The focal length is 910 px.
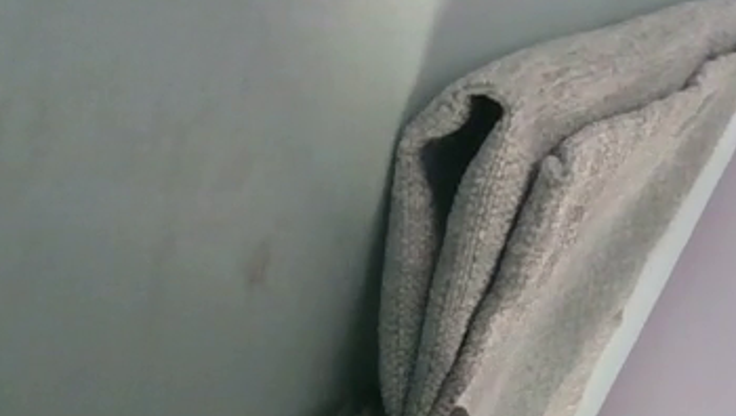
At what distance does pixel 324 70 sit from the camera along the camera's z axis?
90 mm

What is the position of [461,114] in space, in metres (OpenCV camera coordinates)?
(0.012, -0.012, 0.118)

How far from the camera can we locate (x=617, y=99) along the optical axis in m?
0.17

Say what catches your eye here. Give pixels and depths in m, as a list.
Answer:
- napkin (537, 211): 0.139 m

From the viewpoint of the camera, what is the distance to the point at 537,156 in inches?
5.54

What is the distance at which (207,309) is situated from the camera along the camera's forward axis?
9.0cm

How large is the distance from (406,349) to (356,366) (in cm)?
1.3

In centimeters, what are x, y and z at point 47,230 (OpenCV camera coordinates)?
(-2.3, 0.2, 6.5)

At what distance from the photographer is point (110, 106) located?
0.07 meters

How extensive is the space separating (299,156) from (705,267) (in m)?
0.60

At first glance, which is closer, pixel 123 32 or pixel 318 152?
pixel 123 32

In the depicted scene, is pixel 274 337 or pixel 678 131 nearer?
pixel 274 337

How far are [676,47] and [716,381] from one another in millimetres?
504

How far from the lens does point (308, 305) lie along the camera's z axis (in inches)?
4.37

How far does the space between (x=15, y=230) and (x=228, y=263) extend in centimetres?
2.9

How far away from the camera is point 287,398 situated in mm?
118

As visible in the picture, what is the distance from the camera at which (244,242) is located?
90 millimetres

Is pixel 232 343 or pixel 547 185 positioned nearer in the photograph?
pixel 232 343
